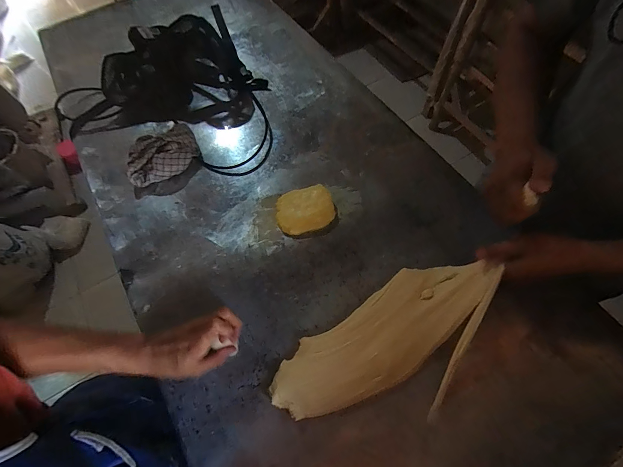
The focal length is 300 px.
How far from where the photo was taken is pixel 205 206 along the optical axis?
1.928 feet

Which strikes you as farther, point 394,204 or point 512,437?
point 394,204

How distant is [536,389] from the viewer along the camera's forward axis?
41.9 cm

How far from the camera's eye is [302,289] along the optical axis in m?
0.49

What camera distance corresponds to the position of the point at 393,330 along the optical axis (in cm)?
44.2

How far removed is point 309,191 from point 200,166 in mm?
242

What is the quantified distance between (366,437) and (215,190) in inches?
19.37

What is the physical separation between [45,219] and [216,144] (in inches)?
60.78

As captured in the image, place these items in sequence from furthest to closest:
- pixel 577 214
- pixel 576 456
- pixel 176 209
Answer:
pixel 176 209
pixel 577 214
pixel 576 456

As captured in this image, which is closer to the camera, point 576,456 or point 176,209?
point 576,456

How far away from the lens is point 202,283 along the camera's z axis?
1.658ft

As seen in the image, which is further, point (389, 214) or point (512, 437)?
point (389, 214)

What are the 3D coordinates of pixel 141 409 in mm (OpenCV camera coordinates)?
(-247, 255, 437)

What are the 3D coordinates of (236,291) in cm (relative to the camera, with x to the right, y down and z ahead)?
(-12.5, 9.5, 49.7)

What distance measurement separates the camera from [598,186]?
1.381ft

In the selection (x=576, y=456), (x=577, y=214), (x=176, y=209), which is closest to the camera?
(x=576, y=456)

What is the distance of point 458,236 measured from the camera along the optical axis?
20.69 inches

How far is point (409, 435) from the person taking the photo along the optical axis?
40.4 cm

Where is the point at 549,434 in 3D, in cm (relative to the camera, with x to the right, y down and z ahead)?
(31.1, 26.2, 39.3)

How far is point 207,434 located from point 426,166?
1.913ft

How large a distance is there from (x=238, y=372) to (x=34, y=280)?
66.94 inches

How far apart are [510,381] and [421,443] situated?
0.15m

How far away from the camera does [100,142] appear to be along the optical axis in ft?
2.27
